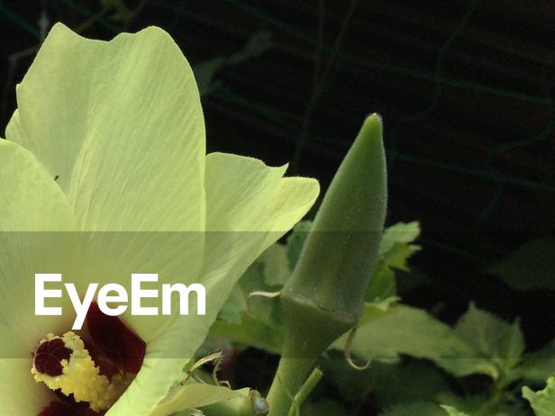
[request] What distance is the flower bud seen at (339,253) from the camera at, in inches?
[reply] approximately 21 in
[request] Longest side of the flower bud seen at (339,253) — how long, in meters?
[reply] approximately 0.10 m
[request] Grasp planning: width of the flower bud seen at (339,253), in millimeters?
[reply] approximately 26 mm
